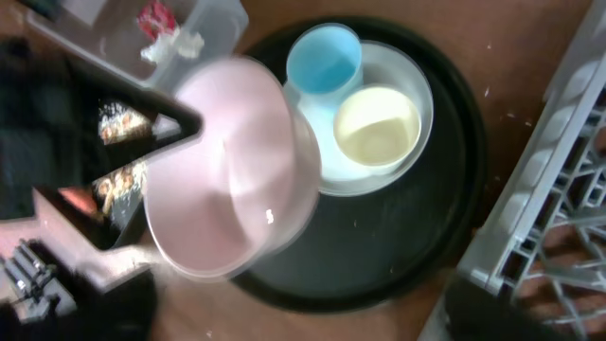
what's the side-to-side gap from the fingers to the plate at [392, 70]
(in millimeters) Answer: Centering the tool tip on the plate at [392, 70] calls for a sideways translation of 107 millimeters to the right.
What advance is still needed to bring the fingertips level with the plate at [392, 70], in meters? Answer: Along where the gripper points, the separation between its tips and the plate at [392, 70] is 0.310 meters.
